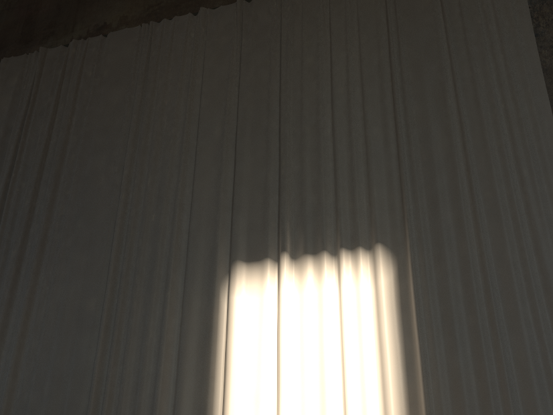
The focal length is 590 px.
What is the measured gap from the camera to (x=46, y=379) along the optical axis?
6.50m

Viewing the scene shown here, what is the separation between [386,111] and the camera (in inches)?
281

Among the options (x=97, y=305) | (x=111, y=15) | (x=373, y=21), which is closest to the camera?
(x=97, y=305)

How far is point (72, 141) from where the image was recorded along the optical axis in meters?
8.46

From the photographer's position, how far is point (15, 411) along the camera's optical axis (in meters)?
6.41

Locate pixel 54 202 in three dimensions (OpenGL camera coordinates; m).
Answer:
(-2.94, 0.06, -7.96)

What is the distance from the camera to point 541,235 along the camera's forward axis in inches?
227

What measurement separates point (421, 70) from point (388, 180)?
1.53 metres

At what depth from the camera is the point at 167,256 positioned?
6964 millimetres

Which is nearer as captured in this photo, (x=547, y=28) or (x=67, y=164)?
(x=547, y=28)

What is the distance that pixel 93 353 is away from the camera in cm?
655

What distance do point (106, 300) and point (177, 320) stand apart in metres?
0.93

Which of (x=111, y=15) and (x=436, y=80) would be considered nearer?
(x=436, y=80)

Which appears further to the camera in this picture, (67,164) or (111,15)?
(111,15)

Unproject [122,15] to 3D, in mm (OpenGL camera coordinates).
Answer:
(-2414, 2977, -9901)

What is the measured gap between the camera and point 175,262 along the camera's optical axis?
6.84 meters

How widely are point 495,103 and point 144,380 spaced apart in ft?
16.0

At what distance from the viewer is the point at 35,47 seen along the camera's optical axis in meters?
10.2

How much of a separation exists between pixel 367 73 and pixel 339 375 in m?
3.80

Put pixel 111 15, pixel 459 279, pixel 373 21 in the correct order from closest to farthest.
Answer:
pixel 459 279 < pixel 373 21 < pixel 111 15

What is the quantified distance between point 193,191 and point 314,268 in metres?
1.96

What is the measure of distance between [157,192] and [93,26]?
3863 mm

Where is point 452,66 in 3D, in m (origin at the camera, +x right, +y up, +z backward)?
(2.05, 1.61, -7.19)
